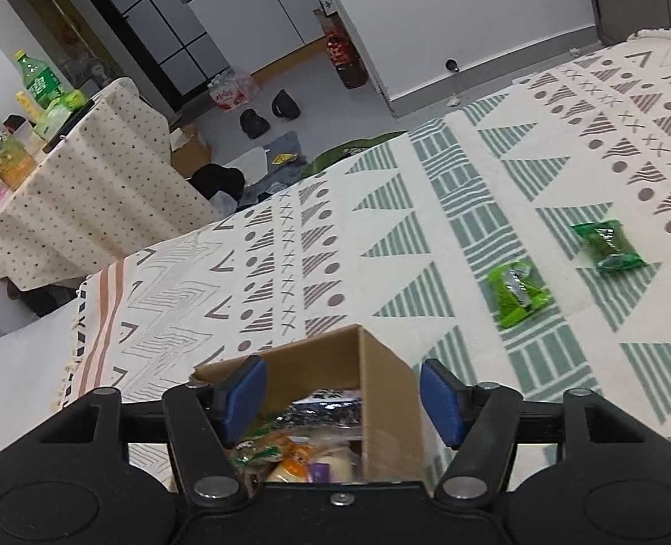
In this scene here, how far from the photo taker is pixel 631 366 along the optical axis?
0.238 meters

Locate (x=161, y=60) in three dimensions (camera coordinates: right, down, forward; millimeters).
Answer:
(-1307, -1578, 2684)

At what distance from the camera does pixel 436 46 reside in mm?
1282

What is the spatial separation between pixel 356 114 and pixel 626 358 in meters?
1.538

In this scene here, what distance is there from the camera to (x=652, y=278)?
26.5cm

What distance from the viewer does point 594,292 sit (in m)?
0.288

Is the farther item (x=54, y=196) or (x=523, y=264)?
(x=54, y=196)

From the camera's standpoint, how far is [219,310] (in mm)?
515

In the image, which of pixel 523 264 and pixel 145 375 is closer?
pixel 523 264

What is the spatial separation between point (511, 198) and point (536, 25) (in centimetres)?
127.9

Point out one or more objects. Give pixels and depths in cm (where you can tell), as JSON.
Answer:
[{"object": "dark-framed glass door", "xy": [149, 4]}, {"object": "dotted cream cloth", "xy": [103, 196], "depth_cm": 74.5}, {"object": "green bottle", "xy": [38, 80], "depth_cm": 72.2}]

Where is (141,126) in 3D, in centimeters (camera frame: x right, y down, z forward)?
(-44.0, -32.8, 84.6)

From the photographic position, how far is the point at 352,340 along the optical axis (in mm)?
261

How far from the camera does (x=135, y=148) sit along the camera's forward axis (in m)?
0.790

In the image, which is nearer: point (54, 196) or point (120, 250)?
point (54, 196)

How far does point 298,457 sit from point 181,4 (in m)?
3.100

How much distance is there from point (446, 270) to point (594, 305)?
14.3 cm

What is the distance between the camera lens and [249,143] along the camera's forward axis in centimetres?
190.9
